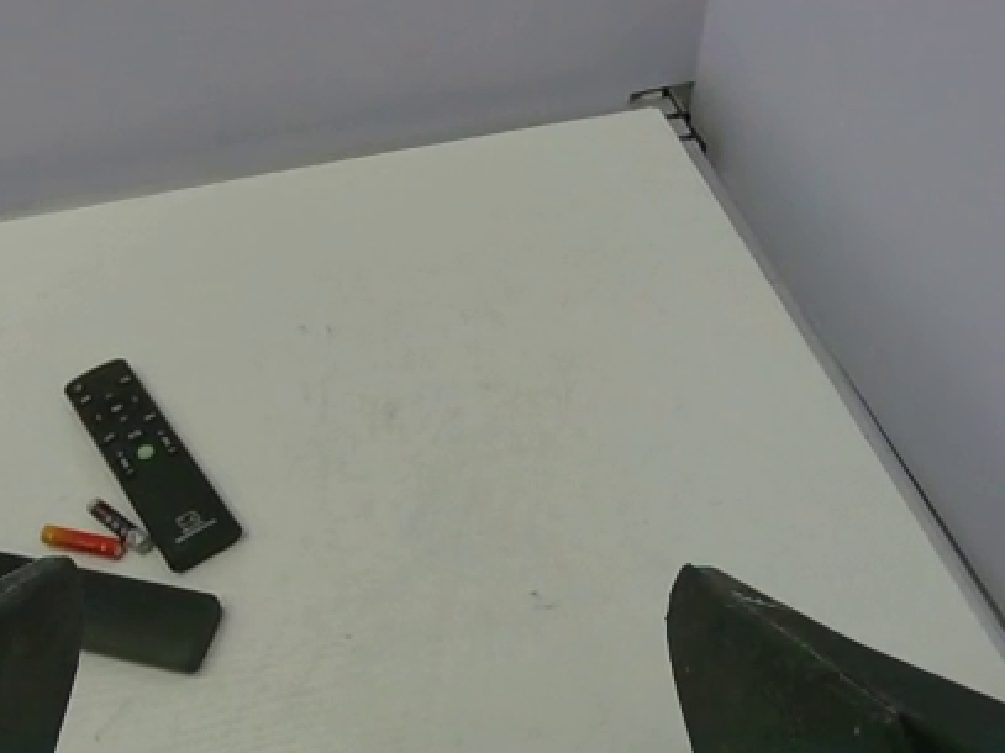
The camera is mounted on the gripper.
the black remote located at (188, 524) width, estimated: 4 cm
